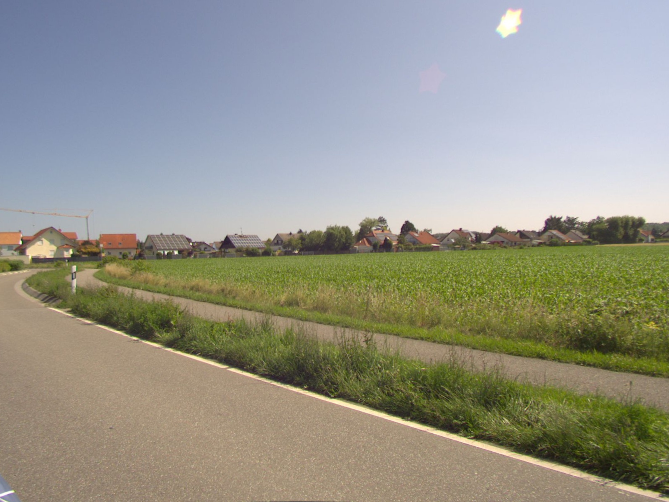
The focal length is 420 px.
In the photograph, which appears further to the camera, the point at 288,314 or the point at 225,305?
the point at 225,305

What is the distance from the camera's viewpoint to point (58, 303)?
12.1m

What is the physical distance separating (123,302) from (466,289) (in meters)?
13.8

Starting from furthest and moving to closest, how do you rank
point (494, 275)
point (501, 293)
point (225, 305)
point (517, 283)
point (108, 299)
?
point (494, 275)
point (517, 283)
point (501, 293)
point (225, 305)
point (108, 299)

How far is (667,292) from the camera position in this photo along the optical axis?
52.5 feet

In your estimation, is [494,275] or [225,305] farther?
[494,275]

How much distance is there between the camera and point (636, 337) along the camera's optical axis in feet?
23.0

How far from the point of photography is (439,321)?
9354mm

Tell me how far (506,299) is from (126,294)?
12816 mm

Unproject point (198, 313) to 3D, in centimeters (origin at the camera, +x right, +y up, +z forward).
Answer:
(-369, -166, 1110)

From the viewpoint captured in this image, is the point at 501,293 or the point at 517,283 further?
the point at 517,283

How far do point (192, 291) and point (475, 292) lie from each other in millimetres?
11241

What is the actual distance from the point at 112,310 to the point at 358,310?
5.94 metres

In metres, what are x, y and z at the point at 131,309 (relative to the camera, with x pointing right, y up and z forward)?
(-4.46, -1.25, 8.86)

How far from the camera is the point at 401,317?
32.3 ft

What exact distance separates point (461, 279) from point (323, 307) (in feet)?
41.0

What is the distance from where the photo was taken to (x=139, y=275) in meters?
20.9

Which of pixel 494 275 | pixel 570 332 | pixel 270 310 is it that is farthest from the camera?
pixel 494 275

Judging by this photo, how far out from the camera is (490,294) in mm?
17172

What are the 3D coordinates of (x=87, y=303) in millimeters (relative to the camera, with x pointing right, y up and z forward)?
(-6111, -1264, 9881)

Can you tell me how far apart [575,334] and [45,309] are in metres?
13.0

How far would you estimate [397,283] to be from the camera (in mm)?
22615

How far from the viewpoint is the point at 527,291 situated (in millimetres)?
16175
